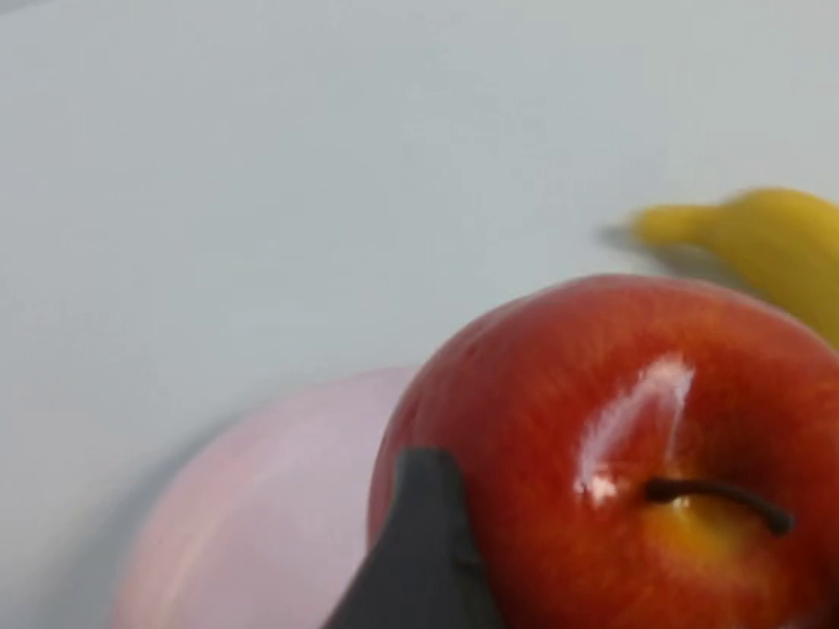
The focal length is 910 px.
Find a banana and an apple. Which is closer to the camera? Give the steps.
Banana: at (772, 233), depth ≈ 31.9 cm
Apple: at (637, 426), depth ≈ 9.9 cm
Depths: 9.9 < 31.9
Answer: apple
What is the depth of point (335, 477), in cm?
30.6
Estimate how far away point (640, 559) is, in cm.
9.1
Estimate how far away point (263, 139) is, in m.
0.416
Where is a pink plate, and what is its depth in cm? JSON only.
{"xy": [250, 549], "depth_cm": 29.4}
